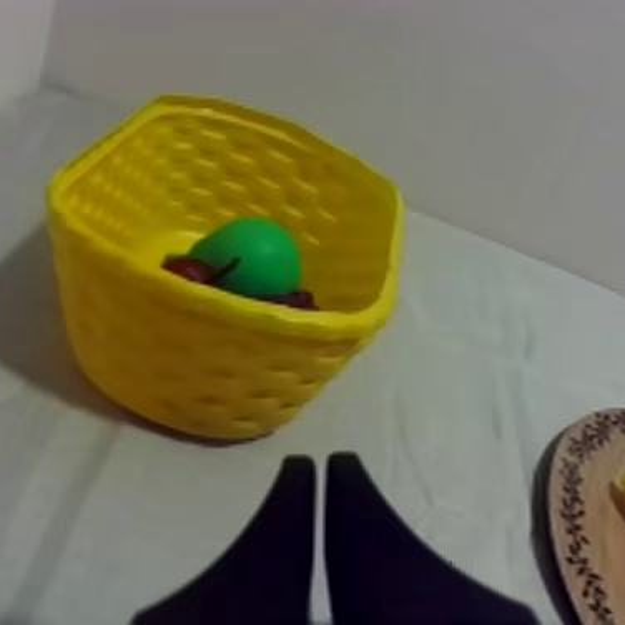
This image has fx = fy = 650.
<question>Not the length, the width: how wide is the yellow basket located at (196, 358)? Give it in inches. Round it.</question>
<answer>8 in.</answer>
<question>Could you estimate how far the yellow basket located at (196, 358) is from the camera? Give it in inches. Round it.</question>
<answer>13 in.</answer>
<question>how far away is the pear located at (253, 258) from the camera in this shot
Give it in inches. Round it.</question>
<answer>17 in.</answer>
